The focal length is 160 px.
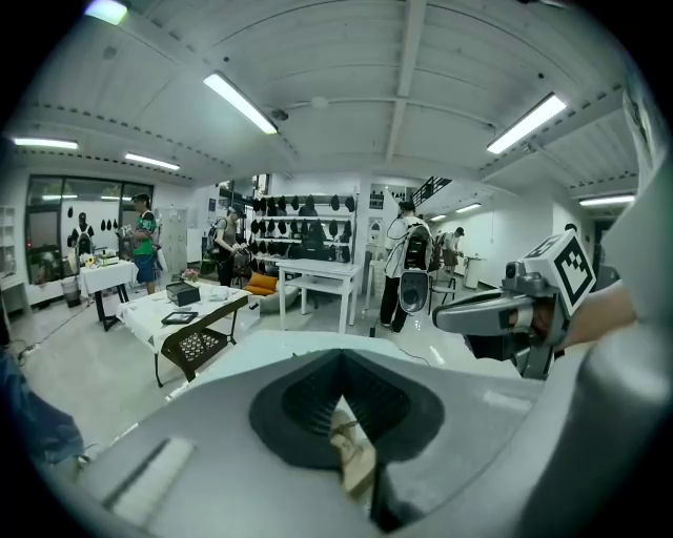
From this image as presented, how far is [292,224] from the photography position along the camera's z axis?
2.647m

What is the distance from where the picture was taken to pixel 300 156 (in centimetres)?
287.8

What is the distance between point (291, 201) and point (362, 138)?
1.627m

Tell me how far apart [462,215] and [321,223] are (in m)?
4.800

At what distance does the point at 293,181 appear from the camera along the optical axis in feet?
21.013

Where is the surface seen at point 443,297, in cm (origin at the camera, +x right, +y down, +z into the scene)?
(210.9, 56.1, 285.8)

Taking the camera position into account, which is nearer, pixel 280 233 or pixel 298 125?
pixel 298 125

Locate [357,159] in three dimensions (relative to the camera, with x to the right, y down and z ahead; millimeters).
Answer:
(356, -2199, 2752)

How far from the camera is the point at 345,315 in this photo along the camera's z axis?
1432 millimetres

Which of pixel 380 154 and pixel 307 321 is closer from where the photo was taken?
pixel 307 321

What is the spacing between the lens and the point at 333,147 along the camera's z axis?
254.6cm

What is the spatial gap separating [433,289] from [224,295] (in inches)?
102.49

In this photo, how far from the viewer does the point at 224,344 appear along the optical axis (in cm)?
86.0

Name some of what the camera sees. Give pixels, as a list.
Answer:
- ribbed white ceiling (347, 64)

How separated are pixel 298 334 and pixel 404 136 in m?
2.977

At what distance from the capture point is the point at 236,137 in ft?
6.615

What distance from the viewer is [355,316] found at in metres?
2.194

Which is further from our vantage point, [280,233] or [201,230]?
[201,230]
